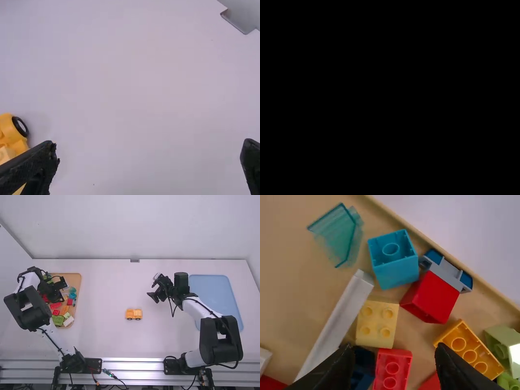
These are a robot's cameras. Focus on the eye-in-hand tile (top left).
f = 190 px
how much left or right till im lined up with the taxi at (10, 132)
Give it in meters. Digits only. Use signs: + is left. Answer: 0.149
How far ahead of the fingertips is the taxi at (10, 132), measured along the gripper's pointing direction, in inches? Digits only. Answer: 3.5
